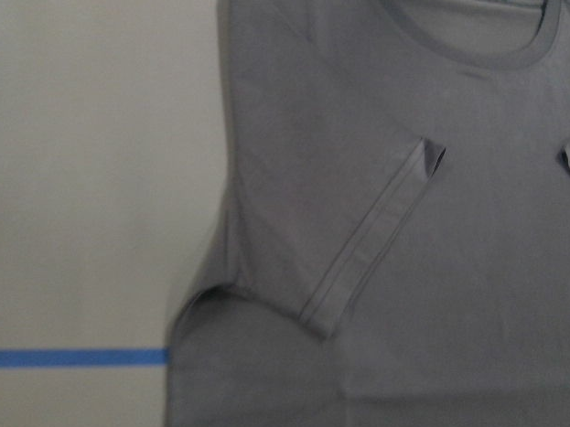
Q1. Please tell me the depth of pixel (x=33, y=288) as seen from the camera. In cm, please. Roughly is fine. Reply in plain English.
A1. In camera coordinates, pixel (x=33, y=288) has a depth of 24 cm.

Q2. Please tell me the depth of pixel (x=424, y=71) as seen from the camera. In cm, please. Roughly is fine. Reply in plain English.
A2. In camera coordinates, pixel (x=424, y=71) has a depth of 35 cm.

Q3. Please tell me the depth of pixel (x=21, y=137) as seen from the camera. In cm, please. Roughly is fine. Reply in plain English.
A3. In camera coordinates, pixel (x=21, y=137) has a depth of 27 cm.

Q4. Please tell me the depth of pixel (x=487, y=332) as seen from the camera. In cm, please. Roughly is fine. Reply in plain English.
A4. In camera coordinates, pixel (x=487, y=332) has a depth of 30 cm.

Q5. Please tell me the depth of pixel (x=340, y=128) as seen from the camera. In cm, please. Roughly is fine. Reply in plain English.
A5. In camera coordinates, pixel (x=340, y=128) has a depth of 32 cm.

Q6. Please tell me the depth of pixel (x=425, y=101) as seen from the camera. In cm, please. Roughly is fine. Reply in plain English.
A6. In camera coordinates, pixel (x=425, y=101) has a depth of 34 cm.

